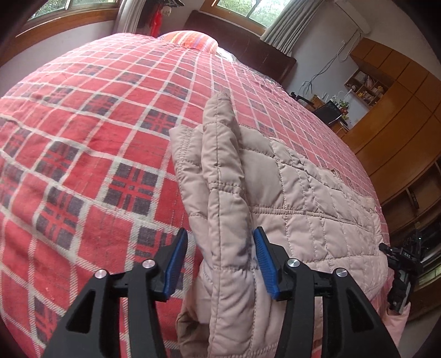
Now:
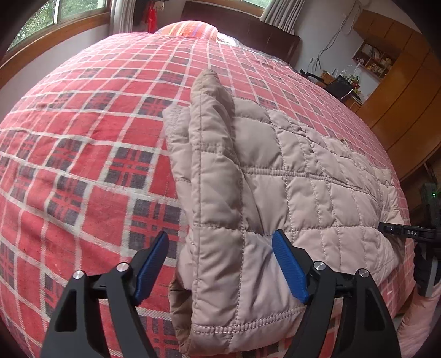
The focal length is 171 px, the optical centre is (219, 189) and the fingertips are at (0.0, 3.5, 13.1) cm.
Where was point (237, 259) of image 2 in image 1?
[251, 297]
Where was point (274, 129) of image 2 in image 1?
[277, 164]
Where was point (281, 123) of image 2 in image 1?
[284, 156]
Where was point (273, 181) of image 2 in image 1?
[274, 219]
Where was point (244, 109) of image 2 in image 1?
[250, 140]
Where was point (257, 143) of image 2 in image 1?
[262, 181]
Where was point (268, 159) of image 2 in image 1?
[271, 198]
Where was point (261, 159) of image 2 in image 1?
[265, 198]
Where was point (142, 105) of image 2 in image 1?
[146, 117]
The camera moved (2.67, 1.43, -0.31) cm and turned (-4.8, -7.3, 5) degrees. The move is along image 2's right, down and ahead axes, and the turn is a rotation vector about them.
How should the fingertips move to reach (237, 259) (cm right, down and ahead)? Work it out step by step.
Same point in image 1: (251, 297)
Lens distortion: too large to triangulate
Depth ≈ 9.6 cm
Right of the camera ≈ 1.1 cm
Down from the camera ≈ 4.2 cm
From the fingertips = (right, down, depth) − fingertips = (1.1, 4.2, 9.6) − (0.0, 3.5, 13.1) = (1.1, 0.7, -3.5) cm
Is that point where the fingertips would close? maybe
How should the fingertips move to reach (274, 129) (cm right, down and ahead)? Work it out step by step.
Same point in image 1: (277, 164)
Lens distortion: small
Without the rotation = (277, 164) rotated by (4.8, 7.3, -5) degrees = (301, 141)
Shift in x = 301 − 274 = 27 px
Pixels from centre = 301 − 219 = 82 px
Depth = (focal length × move right − pixels from centre × move ahead) / shift = (171 × 2.67 − 82 × (-0.31)) / 27 = (456.57 − (-25.42)) / 27 = 481.99 / 27 = 17.9 cm
Right of the camera ≈ 6.3 cm
Down from the camera ≈ -6.8 cm
From the fingertips = (right, down, depth) − fingertips = (6.3, -6.8, 17.9) − (0.0, 3.5, 13.1) = (6.3, -10.3, 4.8) cm
Is that point where the fingertips would close? no
